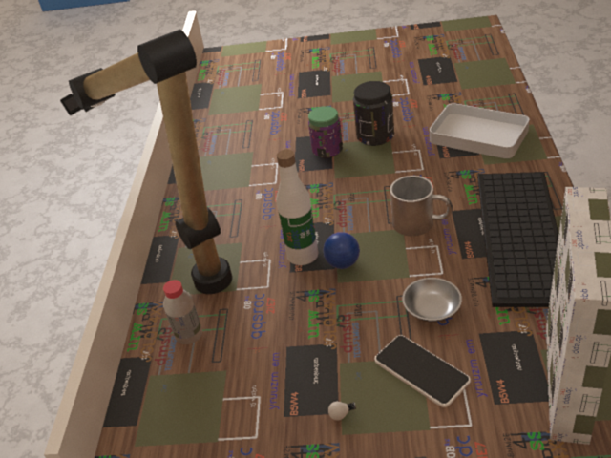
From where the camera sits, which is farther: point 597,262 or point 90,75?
point 90,75

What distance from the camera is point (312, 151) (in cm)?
159.6

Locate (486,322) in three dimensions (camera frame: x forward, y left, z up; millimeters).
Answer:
(1173, -296, -154)

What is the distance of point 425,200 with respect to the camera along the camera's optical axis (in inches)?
51.46

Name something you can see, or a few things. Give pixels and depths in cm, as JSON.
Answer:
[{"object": "ball", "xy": [341, 250], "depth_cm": 126.7}, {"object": "keyboard", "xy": [518, 238], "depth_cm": 129.1}, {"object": "jar", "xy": [325, 132], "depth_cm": 153.5}, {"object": "mug", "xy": [415, 212], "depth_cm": 131.7}]

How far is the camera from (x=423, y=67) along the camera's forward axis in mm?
1838

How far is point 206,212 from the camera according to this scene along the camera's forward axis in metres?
1.202

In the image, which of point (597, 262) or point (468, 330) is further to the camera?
point (468, 330)

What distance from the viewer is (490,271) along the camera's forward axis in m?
1.241

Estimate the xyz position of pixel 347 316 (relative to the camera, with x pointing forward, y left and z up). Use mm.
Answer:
(1222, -71, -149)

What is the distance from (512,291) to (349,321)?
0.903 feet

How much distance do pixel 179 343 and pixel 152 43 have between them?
1.728 ft

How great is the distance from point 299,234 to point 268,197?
243mm

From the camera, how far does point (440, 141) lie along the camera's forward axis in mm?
1561

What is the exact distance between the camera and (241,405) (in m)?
1.108

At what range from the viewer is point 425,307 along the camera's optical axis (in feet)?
3.968

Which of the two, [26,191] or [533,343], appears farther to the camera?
[26,191]

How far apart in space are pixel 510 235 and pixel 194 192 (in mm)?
576
